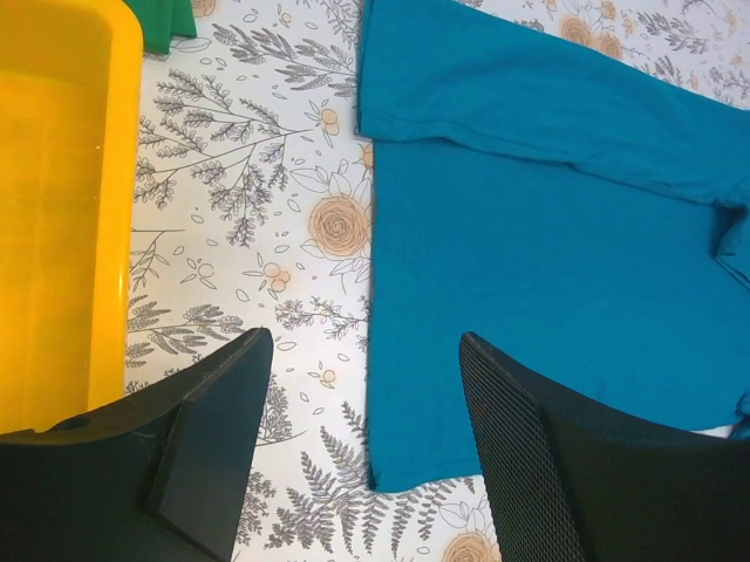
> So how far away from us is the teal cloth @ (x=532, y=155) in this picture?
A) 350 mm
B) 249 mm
A
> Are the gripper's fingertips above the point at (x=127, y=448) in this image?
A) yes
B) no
A
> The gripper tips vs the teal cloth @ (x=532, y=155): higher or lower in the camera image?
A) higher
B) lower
B
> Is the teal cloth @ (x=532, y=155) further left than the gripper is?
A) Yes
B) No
B
